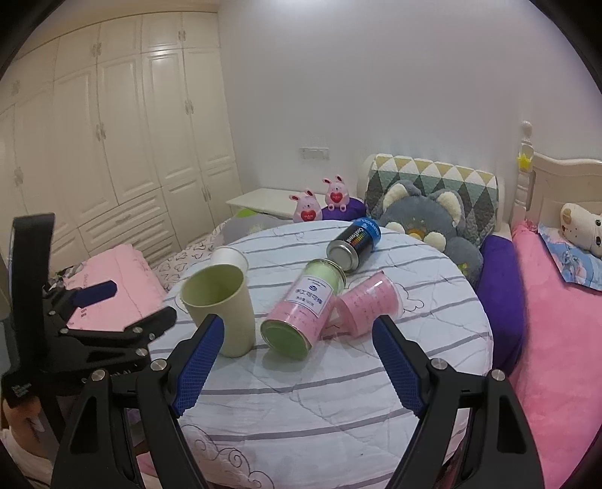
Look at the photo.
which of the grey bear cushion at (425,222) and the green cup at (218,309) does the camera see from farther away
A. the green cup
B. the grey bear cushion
B
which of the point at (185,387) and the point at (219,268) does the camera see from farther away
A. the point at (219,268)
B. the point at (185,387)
A
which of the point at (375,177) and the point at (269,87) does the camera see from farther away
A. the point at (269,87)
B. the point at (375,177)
A
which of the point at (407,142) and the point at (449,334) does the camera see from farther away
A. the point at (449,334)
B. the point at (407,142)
B
